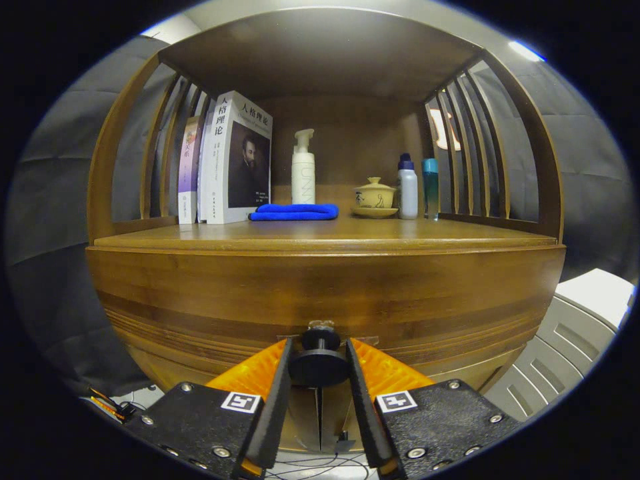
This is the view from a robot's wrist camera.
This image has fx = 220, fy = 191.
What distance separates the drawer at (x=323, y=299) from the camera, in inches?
About 5.5 in

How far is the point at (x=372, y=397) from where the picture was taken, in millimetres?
About 65 mm

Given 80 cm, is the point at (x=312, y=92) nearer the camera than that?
Yes

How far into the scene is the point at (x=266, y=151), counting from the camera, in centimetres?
About 41.1 cm

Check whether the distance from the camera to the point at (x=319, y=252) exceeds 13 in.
No

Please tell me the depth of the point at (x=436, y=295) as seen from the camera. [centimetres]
About 14.1 cm

